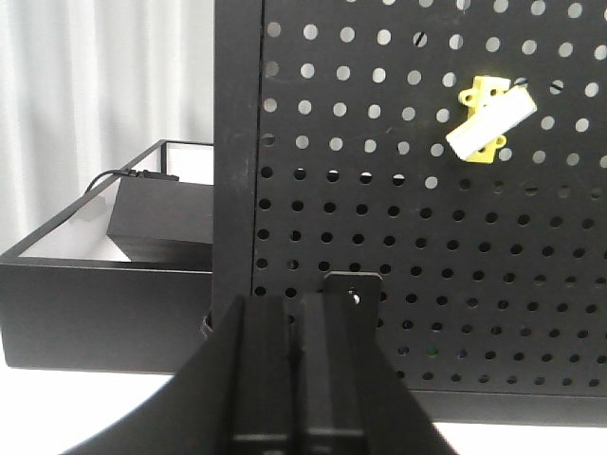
Could you check which is nearer to the camera, the surface at (306,118) or the surface at (387,355)?
Answer:
The surface at (306,118).
How far back from the lens is the spot at (490,118)?
Answer:
197 mm.
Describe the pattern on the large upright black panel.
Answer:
Rows of round holes
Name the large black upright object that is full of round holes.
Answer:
A pegboard panel
For this photo, is the black open tray at (96,303) or the surface at (525,136) closer to the camera?
Answer:
The surface at (525,136).
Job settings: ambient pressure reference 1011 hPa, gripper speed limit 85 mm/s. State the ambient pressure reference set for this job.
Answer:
The ambient pressure reference is 1011 hPa.
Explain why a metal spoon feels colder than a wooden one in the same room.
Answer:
Metal conducts heat away from your hand faster than wood does, so it feels colder.
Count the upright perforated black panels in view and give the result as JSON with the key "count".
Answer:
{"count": 1}
At what distance from the camera does the surface at (317,191) appear?
Answer:
224 mm.
